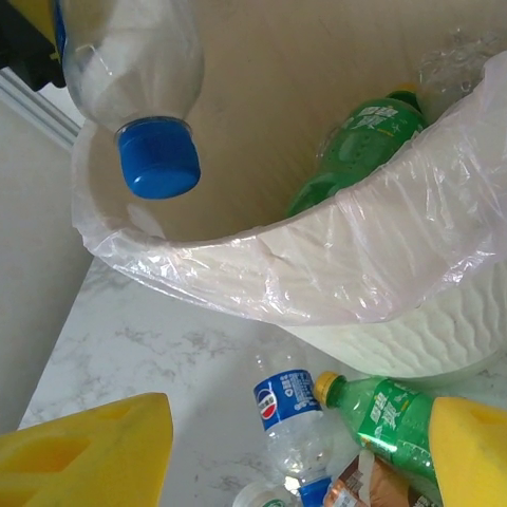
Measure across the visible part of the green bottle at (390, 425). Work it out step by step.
Actual size ≈ 5.9 cm
Opposite edges: (371, 451), (418, 392)
Size in the image = √((418 − 371)² + (451 − 392)²) = 75 px
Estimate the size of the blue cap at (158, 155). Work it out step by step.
Actual size ≈ 3.1 cm
Opposite edges: (151, 118), (166, 197)
Size in the image = √((166 − 151)² + (197 − 118)²) = 80 px
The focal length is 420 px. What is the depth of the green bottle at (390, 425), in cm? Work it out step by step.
Depth = focal length × actual size / size in the image = 420 × 5.9 / 75 = 33.0 cm
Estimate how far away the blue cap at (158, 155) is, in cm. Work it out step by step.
Depth = focal length × actual size / size in the image = 420 × 3.1 / 80 = 16.3 cm
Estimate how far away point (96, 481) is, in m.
0.062
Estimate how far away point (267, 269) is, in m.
0.157
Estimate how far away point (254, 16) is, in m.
0.314
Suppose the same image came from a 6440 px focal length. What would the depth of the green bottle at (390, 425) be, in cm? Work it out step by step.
Depth = focal length × actual size / size in the image = 6440 × 5.9 / 75 = 506.6 cm
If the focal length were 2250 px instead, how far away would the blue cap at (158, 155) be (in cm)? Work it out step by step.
Depth = focal length × actual size / size in the image = 2250 × 3.1 / 80 = 87.2 cm
